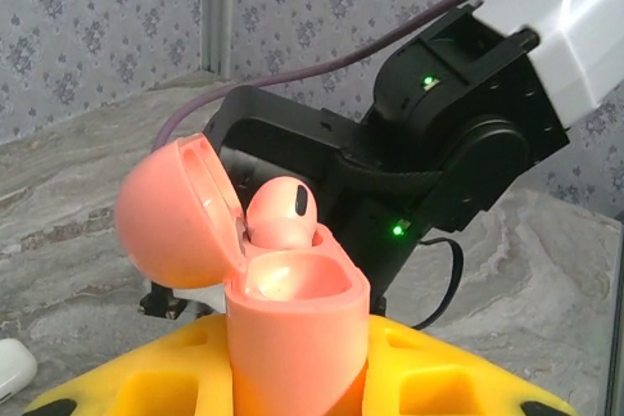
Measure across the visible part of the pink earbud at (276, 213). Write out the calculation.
Actual span ~ 1.4 cm
Opposite edges: (247, 213), (316, 213)
Span in pixels = 316 - 247 = 69 px
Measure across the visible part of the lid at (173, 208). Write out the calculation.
Actual span ~ 2.0 cm
Opposite edges: (149, 156), (210, 285)
Span in pixels = sqrt((210 - 149)**2 + (285 - 156)**2) = 143 px
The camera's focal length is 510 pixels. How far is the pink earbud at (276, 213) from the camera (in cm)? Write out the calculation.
Depth = focal length * actual span / span in pixels = 510 * 1.4 / 69 = 10.3 cm
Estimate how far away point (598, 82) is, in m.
0.221
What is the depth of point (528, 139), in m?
0.224
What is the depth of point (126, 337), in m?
0.416
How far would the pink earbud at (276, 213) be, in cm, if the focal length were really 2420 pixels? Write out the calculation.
Depth = focal length * actual span / span in pixels = 2420 * 1.4 / 69 = 49.1 cm
